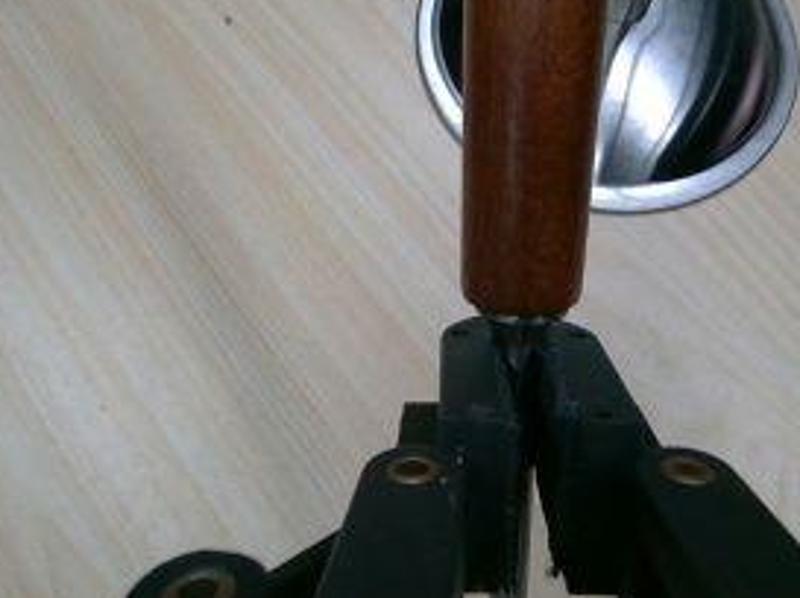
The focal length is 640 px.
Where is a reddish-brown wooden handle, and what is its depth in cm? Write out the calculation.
Pixel: (534, 19)
Edges: (465, 147), (594, 148)
Size in the image = √((594 - 465)² + (148 - 147)²) = 129 px
Real size ≈ 1.7 cm
Distance = focal length × real size / size in the image = 640 × 1.7 / 129 = 8.4 cm
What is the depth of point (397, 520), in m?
0.064
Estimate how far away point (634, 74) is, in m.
0.240
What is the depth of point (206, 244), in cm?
21.7
